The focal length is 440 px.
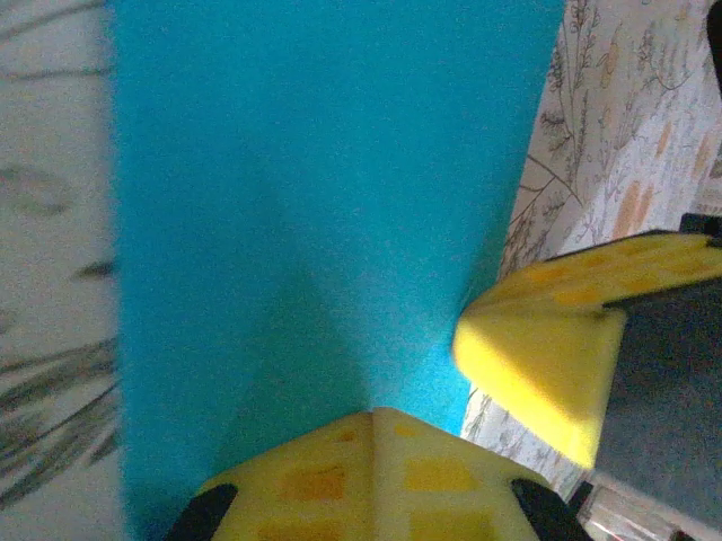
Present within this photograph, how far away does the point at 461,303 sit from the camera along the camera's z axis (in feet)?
0.366

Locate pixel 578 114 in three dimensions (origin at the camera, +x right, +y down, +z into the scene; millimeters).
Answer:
(65, -48, 133)

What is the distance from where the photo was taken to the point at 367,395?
9.1 centimetres

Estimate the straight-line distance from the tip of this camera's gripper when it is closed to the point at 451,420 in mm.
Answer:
45

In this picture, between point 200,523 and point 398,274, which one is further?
point 398,274

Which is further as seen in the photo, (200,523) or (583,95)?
(583,95)

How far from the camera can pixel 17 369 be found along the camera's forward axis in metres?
0.043

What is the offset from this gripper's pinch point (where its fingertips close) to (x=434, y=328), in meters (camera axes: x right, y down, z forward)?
(0.015, -0.021, 0.011)

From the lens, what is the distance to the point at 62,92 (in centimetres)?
3.9

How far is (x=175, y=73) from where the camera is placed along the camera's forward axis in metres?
0.045

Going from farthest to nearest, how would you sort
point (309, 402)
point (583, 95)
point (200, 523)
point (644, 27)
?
point (644, 27)
point (583, 95)
point (309, 402)
point (200, 523)

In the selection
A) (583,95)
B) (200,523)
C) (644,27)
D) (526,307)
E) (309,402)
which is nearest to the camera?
(200,523)

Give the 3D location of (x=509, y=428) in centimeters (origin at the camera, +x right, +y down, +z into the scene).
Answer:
(6.0, 6.5, 18.0)

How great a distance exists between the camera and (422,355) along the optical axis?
0.342 ft

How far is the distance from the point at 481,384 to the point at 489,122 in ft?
0.202

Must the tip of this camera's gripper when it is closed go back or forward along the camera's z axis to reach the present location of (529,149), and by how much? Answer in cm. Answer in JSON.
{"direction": "forward", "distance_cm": 2.0}

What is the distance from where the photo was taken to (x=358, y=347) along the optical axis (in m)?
0.084

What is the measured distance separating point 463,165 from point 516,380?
4.9 centimetres

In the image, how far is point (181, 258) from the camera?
5.2 centimetres

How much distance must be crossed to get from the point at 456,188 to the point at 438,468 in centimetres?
5.5

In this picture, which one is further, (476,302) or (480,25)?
(476,302)

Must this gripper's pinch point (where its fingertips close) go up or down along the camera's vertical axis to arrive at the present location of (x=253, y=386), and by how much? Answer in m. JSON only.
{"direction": "up", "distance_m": 0.017}

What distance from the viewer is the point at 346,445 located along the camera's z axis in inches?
2.95

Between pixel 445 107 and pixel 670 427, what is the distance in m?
0.076

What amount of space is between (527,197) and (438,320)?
4.6 centimetres

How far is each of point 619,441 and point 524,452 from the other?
13.7 centimetres

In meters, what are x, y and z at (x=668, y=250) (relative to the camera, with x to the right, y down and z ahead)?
(0.073, -0.005, 0.105)
